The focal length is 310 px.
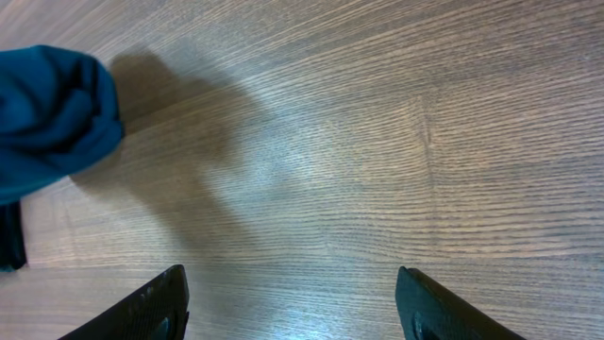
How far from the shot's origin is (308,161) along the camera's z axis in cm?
22.4

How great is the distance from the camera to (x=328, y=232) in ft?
0.724

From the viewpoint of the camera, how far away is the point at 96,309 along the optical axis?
1.242 ft

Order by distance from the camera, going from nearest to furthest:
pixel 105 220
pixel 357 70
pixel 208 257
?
pixel 357 70, pixel 208 257, pixel 105 220

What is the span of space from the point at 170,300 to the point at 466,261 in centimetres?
16.8

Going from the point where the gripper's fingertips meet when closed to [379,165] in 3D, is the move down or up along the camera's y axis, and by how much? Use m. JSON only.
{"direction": "up", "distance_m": 0.037}

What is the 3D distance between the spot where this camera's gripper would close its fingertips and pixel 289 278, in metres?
0.154

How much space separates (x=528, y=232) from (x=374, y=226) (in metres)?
0.084

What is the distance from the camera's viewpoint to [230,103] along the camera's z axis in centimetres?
25.4

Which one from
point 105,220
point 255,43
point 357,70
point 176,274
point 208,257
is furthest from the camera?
point 105,220

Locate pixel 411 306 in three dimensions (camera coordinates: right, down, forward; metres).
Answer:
(0.031, 0.038, 0.085)

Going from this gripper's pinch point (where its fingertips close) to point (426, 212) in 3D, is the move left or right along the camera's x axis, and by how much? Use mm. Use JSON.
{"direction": "right", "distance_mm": 79}

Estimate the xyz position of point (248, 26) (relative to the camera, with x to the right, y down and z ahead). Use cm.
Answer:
(-4.0, -11.2, 24.0)

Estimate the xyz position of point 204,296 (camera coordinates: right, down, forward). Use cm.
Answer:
(-8.9, 11.9, 28.6)

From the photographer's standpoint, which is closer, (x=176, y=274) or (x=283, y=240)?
(x=176, y=274)

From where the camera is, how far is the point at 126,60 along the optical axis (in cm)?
31.4

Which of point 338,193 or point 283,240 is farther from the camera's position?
point 283,240

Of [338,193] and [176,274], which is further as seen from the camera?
[338,193]

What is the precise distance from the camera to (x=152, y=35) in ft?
0.960

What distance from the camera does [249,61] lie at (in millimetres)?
242

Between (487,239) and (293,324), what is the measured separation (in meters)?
0.154

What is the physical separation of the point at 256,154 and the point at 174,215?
117mm

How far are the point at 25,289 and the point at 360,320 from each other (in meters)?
0.539

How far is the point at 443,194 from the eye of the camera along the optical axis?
18.3 cm

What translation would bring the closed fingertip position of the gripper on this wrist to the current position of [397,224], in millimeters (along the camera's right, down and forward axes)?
(64, 1, 103)

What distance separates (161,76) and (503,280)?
1.028ft

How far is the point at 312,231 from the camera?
0.744ft
